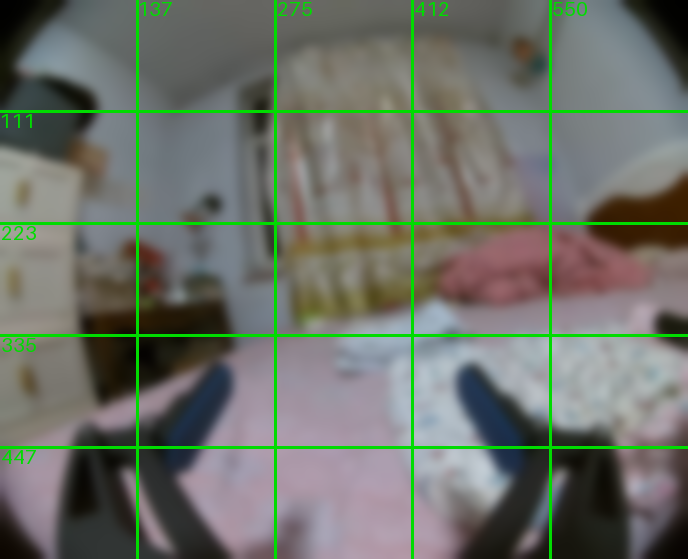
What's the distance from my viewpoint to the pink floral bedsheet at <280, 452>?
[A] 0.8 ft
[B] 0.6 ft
A
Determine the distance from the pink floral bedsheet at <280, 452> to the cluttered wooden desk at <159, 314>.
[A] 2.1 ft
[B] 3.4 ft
B
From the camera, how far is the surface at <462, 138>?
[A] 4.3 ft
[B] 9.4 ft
A
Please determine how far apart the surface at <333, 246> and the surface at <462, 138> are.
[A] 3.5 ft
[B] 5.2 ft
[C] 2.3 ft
A
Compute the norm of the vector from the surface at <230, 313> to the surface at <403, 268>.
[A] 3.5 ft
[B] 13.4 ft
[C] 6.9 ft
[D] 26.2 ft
A
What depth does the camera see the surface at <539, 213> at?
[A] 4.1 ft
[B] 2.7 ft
A
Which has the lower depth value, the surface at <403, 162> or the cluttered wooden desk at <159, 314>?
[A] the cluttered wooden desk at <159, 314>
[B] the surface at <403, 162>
A
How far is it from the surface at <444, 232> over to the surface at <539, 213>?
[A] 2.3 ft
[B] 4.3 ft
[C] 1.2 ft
A
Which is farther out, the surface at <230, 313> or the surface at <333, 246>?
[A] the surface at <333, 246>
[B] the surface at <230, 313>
B
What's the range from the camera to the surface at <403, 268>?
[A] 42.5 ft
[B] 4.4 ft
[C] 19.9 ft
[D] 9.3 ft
B
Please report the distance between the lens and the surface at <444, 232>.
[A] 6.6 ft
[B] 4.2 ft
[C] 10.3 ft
B
